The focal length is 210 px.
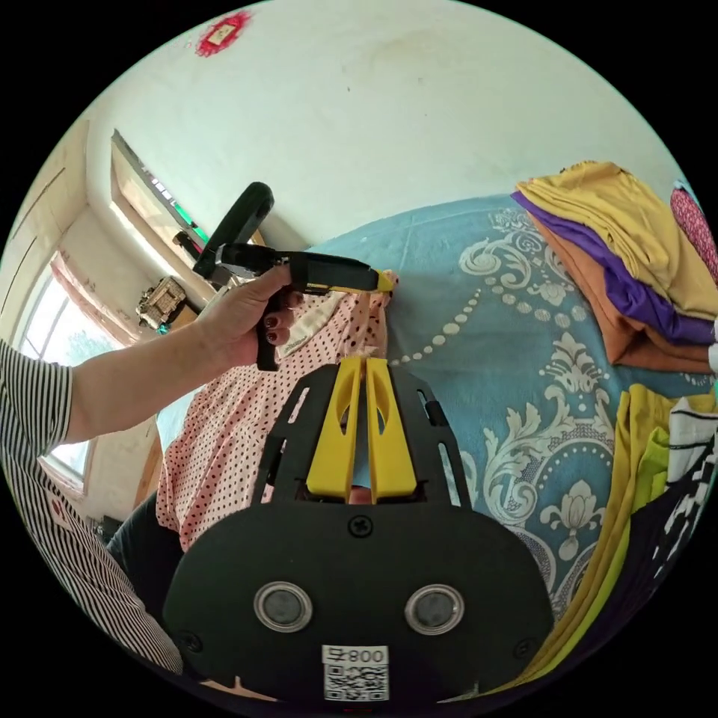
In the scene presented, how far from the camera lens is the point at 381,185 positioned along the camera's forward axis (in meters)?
0.510

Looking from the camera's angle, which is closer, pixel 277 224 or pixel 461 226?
pixel 461 226

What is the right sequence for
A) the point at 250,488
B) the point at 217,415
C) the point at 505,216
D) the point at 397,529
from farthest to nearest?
1. the point at 217,415
2. the point at 505,216
3. the point at 250,488
4. the point at 397,529

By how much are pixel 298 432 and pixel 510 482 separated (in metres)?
0.161

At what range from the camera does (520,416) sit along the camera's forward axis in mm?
144

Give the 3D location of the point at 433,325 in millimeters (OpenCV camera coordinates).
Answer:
(90, -51, 249)

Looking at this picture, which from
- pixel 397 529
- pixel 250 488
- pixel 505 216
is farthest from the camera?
pixel 505 216

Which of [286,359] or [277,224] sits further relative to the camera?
[277,224]

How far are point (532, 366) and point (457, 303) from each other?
12.7 centimetres

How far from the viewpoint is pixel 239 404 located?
14.05 inches

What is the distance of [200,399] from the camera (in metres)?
0.479

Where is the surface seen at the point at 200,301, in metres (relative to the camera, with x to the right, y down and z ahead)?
(-1.813, -0.728, 1.887)

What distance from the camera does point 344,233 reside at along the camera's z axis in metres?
0.644

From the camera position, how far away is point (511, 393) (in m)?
0.159

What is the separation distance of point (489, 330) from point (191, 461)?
62.3 centimetres

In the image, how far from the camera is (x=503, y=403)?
159 millimetres

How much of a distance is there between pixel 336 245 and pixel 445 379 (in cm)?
58.8

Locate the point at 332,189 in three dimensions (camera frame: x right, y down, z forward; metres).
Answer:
(-0.098, -0.595, 0.555)

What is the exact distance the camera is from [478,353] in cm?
19.9

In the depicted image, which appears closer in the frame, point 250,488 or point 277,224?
point 250,488

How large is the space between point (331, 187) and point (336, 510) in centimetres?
81.7

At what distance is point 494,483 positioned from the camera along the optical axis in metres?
0.130

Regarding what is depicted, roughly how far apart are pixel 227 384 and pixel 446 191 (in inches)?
30.83
